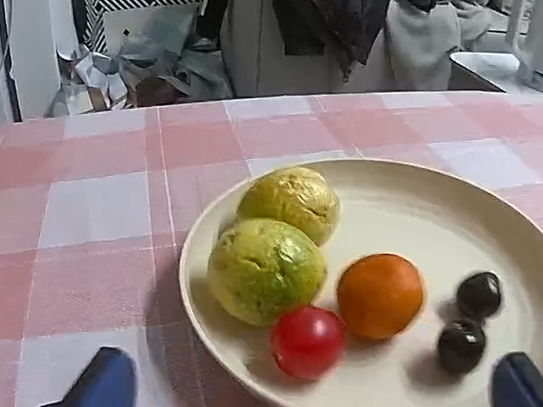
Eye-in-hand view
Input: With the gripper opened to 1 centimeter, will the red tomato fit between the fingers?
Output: nope
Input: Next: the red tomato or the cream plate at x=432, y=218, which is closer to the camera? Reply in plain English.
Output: Of the two, the red tomato and the cream plate at x=432, y=218, the one nearest the camera is the red tomato.
